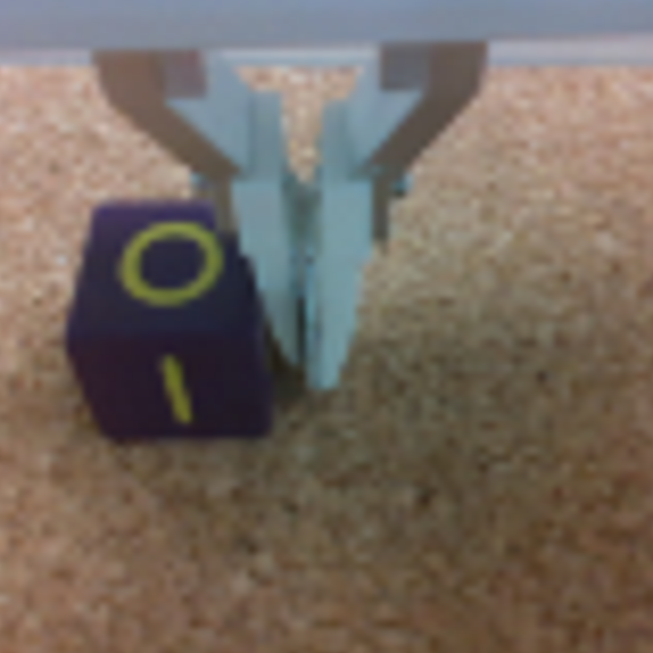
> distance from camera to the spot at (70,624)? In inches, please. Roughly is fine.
6
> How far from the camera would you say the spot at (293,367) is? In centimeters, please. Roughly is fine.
19
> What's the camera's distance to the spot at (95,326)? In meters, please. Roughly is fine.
0.15
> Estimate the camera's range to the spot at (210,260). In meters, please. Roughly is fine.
0.16
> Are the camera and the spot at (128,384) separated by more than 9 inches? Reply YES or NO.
NO
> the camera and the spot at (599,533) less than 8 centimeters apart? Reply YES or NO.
NO
